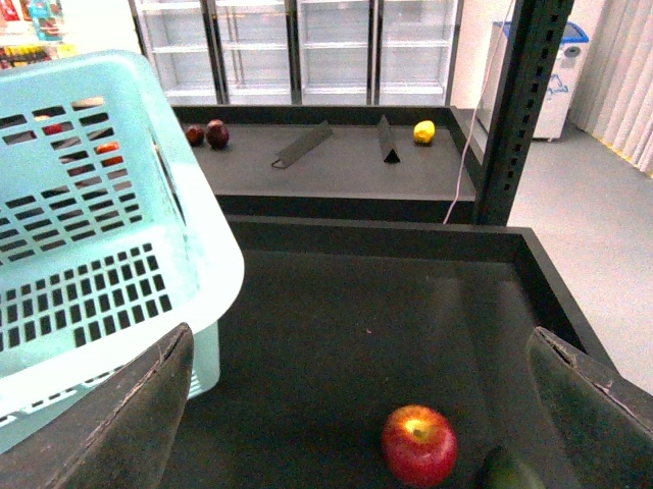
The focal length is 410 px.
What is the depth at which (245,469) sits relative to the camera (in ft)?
1.529

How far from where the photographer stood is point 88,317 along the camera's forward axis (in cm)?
39.9

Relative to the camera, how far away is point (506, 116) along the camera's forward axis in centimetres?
68.9

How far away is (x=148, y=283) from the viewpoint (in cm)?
42.0

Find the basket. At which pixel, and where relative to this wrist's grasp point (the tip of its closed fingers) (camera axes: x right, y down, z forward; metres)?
(103, 204), offset (-0.240, -0.069, 0.319)

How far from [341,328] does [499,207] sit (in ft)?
1.290

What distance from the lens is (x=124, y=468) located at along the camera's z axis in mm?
72

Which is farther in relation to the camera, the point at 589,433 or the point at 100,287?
the point at 100,287

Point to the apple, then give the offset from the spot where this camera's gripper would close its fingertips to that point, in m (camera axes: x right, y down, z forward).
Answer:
(418,444), offset (0.089, 0.185, 0.327)

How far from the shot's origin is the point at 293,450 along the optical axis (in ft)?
1.583

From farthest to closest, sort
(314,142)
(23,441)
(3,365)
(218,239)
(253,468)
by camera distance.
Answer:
(314,142) > (253,468) > (3,365) > (218,239) > (23,441)

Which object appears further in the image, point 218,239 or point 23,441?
point 218,239

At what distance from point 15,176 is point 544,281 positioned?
70.1 centimetres

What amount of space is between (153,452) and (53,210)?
39.0 cm

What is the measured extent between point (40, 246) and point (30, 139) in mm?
116

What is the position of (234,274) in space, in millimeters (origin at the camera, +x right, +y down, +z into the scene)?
(-47, 13, 207)

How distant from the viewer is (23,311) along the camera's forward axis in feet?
1.323

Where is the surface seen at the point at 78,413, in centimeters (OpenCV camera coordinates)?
(-4.3, 2.8, 6.9)

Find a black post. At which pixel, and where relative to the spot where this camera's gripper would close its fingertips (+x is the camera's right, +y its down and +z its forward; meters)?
[520,102], offset (0.304, -0.259, 0.548)

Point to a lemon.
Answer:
(423, 131)

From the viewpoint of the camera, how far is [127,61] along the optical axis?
33.0cm
